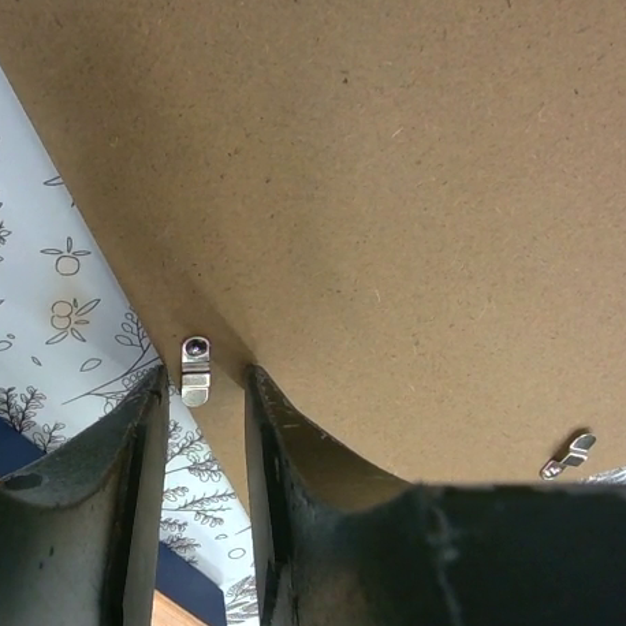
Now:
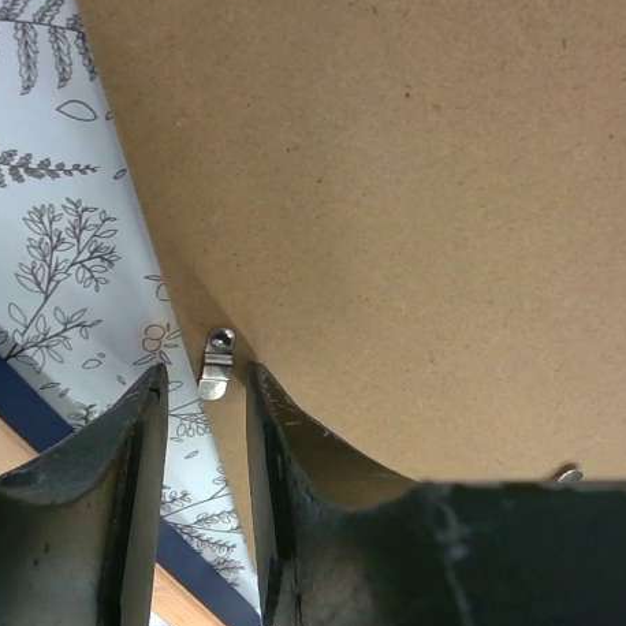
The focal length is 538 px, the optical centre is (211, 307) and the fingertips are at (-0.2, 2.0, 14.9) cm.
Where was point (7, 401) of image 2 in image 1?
out of view
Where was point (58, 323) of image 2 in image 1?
out of view
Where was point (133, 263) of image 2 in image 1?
[25, 237]
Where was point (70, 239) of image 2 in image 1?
out of view
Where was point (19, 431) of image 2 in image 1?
out of view
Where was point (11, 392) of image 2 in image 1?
out of view
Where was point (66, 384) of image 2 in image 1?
out of view
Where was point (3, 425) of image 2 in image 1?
out of view
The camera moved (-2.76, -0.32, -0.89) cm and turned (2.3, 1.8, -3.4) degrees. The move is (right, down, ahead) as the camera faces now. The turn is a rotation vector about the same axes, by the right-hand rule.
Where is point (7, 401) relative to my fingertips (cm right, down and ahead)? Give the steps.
Same point in image 1: out of view, so can't triangulate
Depth ≈ 13.8 cm
Right of the camera = (x − centre x) × depth ÷ focal length = (7 − 211) × 13.8 ÷ 538 = -5.2 cm
Down from the camera = (y − centre y) × depth ÷ focal length = (401 − 307) × 13.8 ÷ 538 = 2.4 cm
Offset = (right, down, depth) − fingertips = (-5.2, 2.4, 13.8) − (-0.2, 2.0, 14.9) = (-5.0, 0.4, -1.1) cm
Between the fingers? no
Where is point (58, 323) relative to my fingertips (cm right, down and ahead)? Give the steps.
Same point in image 1: out of view, so can't triangulate
Depth ≈ 14.2 cm
Right of the camera = (x − centre x) × depth ÷ focal length = (58 − 211) × 14.2 ÷ 538 = -4.0 cm
Down from the camera = (y − centre y) × depth ÷ focal length = (323 − 307) × 14.2 ÷ 538 = 0.4 cm
Offset = (right, down, depth) − fingertips = (-4.0, 0.4, 14.2) − (-0.2, 2.0, 14.9) = (-3.8, -1.6, -0.7) cm
Between the fingers? maybe
